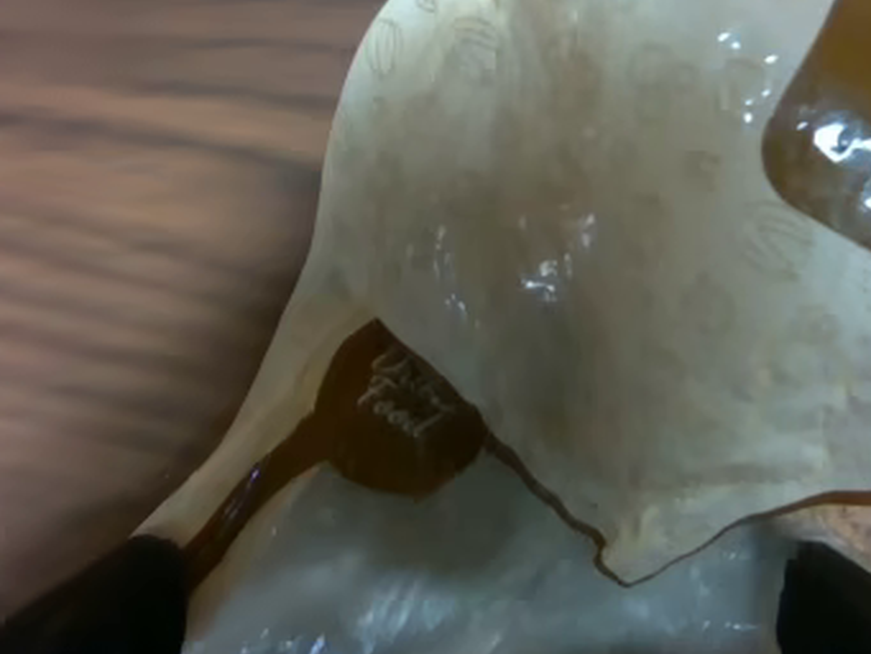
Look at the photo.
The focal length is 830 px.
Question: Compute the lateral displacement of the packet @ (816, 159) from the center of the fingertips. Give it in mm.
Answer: Close to 41 mm to the right.

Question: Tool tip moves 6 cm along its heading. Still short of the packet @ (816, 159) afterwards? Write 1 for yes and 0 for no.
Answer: 0

